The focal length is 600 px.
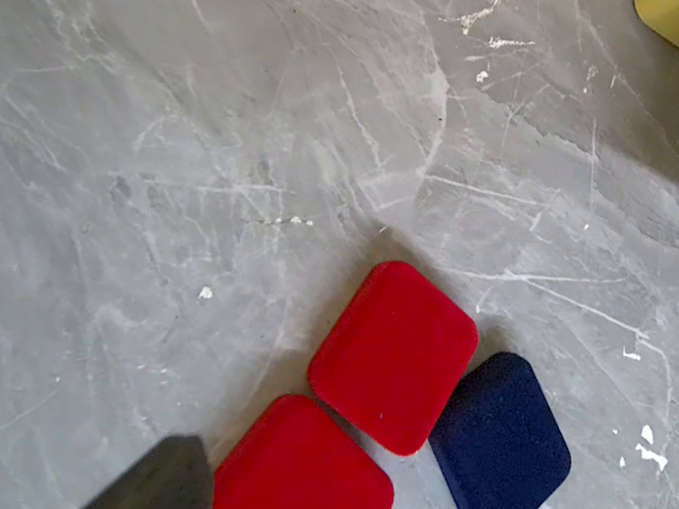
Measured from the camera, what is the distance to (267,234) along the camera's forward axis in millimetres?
261

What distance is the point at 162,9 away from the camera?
0.250 meters

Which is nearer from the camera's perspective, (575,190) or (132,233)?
(132,233)

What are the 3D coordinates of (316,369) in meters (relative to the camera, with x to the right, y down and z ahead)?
(-0.006, 0.039, 0.248)

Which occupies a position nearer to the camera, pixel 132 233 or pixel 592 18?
pixel 132 233

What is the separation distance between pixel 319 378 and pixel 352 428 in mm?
33

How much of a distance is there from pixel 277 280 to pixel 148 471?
0.527 ft

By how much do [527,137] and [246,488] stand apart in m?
0.192

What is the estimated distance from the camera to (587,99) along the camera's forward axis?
0.311 m

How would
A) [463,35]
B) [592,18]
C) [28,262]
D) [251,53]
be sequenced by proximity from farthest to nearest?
1. [592,18]
2. [463,35]
3. [251,53]
4. [28,262]

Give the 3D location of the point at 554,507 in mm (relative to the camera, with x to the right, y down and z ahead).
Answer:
(106, 113, 298)

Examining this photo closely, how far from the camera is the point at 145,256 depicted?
249 millimetres

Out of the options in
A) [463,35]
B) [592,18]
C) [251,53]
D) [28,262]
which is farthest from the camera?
[592,18]

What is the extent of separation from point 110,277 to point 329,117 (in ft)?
0.330

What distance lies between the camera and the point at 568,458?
0.900 feet

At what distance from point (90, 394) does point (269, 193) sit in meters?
0.089

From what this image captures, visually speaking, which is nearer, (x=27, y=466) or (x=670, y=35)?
(x=27, y=466)

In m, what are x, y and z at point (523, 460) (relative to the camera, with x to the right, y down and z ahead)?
(0.082, 0.083, 0.266)

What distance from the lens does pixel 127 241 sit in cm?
24.8

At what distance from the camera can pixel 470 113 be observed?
289 millimetres

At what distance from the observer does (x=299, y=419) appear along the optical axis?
0.793ft

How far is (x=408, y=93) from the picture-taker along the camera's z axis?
0.280 metres

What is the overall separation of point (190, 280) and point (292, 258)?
0.039 meters
